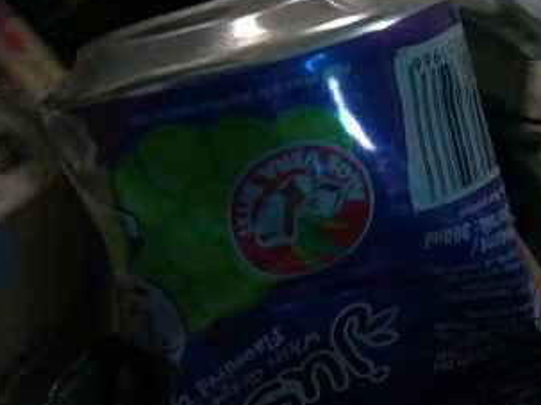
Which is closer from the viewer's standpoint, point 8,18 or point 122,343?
point 122,343

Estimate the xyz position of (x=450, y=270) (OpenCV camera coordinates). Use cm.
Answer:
(2.3, 0.9, 9.3)

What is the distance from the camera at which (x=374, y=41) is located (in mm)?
87

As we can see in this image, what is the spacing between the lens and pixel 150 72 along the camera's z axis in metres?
0.084

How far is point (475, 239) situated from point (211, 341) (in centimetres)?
3.6

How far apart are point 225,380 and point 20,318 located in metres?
0.036

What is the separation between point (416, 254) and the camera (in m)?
0.090

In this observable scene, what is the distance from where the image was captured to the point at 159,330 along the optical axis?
9.0 centimetres

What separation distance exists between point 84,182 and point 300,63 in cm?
3.0

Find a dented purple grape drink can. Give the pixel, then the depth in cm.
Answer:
[331, 334], 9.0 cm

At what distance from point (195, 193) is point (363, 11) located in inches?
1.17

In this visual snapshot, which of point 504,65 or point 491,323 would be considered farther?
point 504,65

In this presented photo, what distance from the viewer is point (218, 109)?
8.3 cm

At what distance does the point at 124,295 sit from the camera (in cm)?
9.2

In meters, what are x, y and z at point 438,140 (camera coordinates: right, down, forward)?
(0.021, -0.008, 0.091)

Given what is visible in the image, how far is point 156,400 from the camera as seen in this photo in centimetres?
9.2

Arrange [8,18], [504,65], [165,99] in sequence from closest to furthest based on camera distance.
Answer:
[165,99] < [8,18] < [504,65]

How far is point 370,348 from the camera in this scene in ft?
0.299
